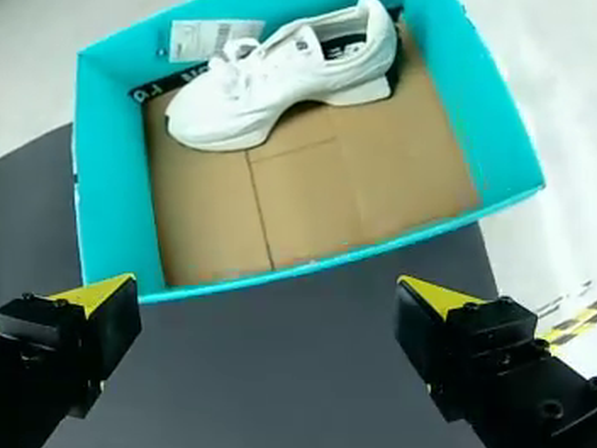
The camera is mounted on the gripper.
The white shoe at (284, 68) is at a depth of 33.7 centimetres.
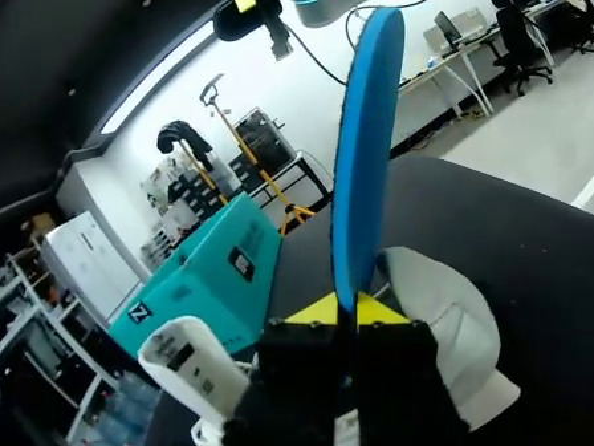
The point at (154, 264) is at a depth of 338.3 centimetres.
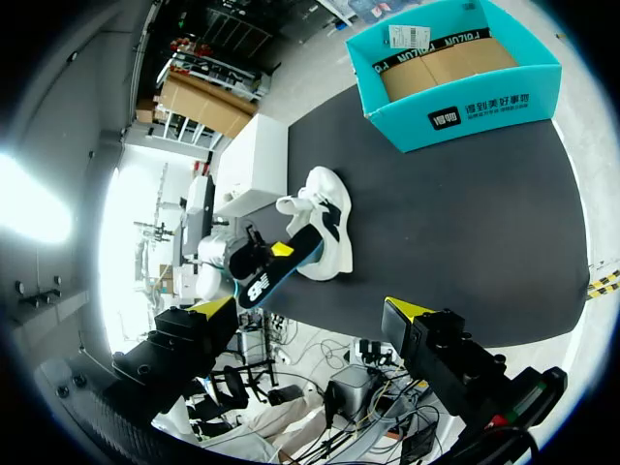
The shoe at (334, 233) is at a depth of 45.2 centimetres.
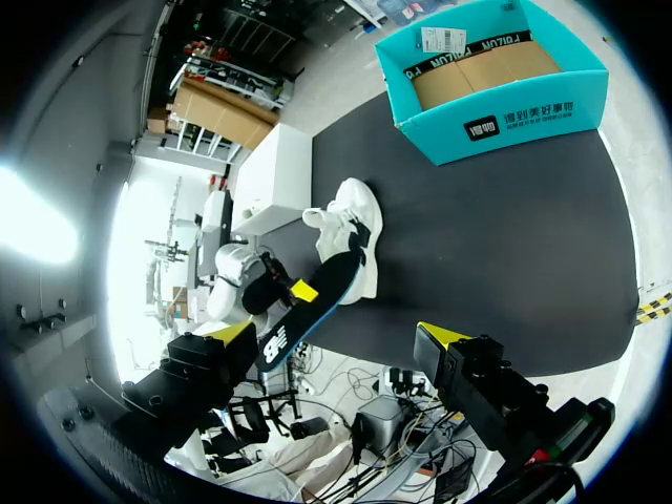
The point at (303, 308) is at a depth of 34.2 centimetres.
